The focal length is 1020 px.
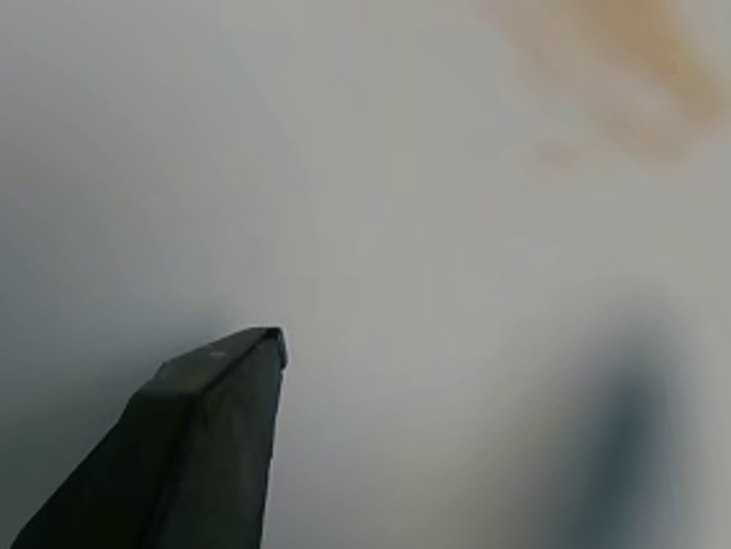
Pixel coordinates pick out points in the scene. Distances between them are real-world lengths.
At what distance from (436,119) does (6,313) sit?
76mm

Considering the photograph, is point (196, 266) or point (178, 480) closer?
point (178, 480)

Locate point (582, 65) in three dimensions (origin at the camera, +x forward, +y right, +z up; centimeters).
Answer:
(18.6, 4.0, 3.9)

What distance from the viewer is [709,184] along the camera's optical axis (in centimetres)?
18.4

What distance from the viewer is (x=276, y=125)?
0.568 feet

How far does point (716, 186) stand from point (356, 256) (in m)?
0.070

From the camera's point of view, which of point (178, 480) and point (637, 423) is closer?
point (178, 480)

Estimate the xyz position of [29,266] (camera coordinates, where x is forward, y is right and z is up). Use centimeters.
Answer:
(16.0, -5.0, 0.1)

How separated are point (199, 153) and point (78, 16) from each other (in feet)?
0.096

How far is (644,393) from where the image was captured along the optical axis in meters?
0.171

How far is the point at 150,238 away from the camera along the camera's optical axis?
0.165 meters

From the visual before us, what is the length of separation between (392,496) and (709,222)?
0.253ft

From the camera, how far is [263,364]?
12.4 centimetres

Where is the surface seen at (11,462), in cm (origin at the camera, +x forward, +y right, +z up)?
(15.2, -5.0, -2.7)

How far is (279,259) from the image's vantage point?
16.7 cm

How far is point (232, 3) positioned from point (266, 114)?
0.81 inches

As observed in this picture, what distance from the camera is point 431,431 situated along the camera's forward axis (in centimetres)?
16.4

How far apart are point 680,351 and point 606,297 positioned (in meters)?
0.017

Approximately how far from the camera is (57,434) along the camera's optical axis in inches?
6.06

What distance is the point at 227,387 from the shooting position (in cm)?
11.0

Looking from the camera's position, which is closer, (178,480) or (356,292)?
(178,480)
